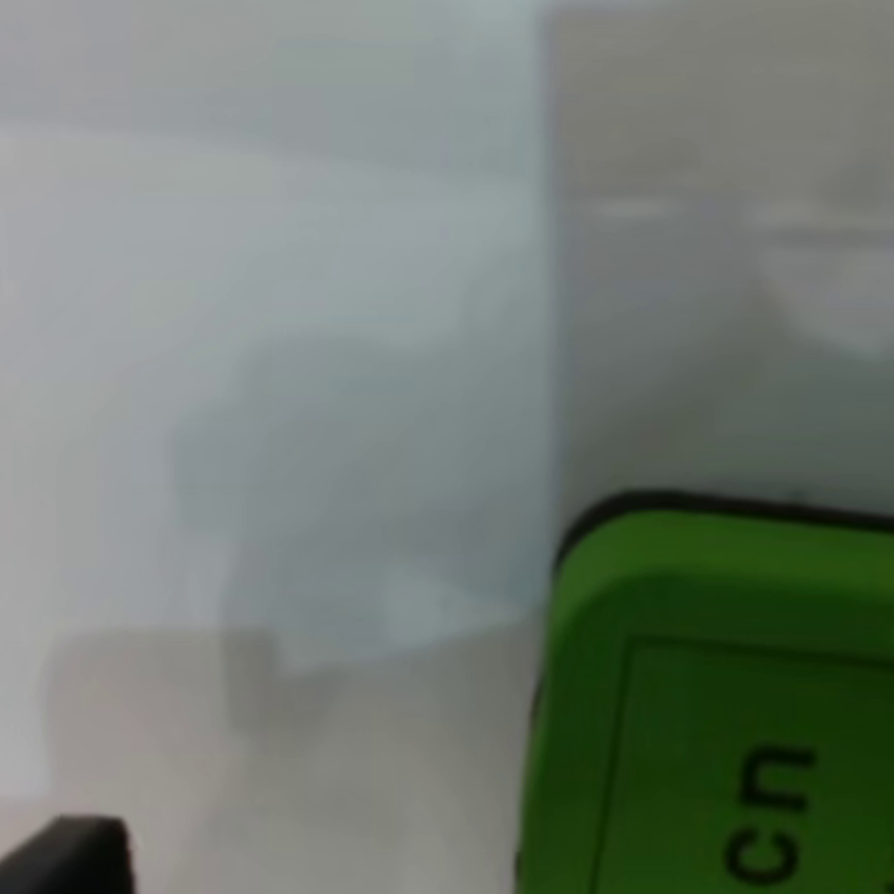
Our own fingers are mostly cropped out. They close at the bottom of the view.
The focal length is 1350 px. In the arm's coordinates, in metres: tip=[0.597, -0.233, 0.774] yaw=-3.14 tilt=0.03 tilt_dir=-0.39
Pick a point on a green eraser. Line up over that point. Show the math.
Green eraser: at (826, 742)
Going straight down, the gripper lands at: (588, 837)
Gap right in the picture ≈ 0.021 m
Gap up in the picture ≈ 0.011 m
Picture right, in the arm's axes = (cos(yaw), sin(yaw)) = (cos(-3.14), sin(-3.14)) = (-1.000, -0.002)
Picture up, in the arm's axes = (-sin(yaw), cos(yaw)) = (0.002, -1.000)
Move = gap right × picture right + gap up × picture up = 0.021 × (-1.000, -0.002) + 0.011 × (0.002, -1.000) = (-0.021, -0.011) m
Goal = tip + move = (0.597, -0.233) + (-0.021, -0.011) = (0.576, -0.244) m
Length of the move = √((-0.021)² + (-0.011)²) = 0.024 m
Lined up to begin with (within 0.02 m)? 0.024 ≥ 0.02, so no
